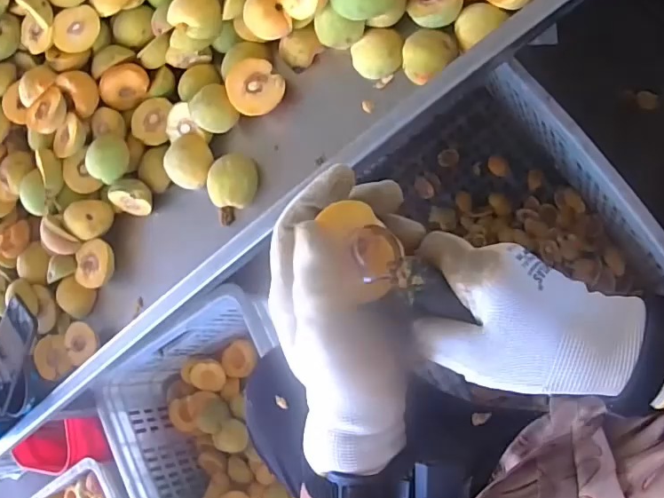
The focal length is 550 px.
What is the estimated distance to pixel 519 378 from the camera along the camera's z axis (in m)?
0.28

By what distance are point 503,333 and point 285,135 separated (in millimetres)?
388

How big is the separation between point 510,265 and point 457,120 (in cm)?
68.3

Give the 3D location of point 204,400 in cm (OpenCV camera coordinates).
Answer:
(-21.4, 25.5, 87.7)

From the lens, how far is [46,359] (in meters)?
0.68

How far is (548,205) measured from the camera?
80.8cm

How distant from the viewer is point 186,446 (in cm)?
93.5

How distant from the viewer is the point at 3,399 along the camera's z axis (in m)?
0.66

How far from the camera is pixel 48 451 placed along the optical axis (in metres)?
1.03

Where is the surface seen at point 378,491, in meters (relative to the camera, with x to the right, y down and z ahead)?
(0.029, 0.149, 0.313)

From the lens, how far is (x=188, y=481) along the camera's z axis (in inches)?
35.46

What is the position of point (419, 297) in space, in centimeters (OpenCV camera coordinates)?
(4.8, 2.7, 29.6)

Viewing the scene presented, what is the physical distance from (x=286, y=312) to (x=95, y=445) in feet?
2.64

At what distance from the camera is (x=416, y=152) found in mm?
929

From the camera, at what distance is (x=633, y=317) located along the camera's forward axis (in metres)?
0.26
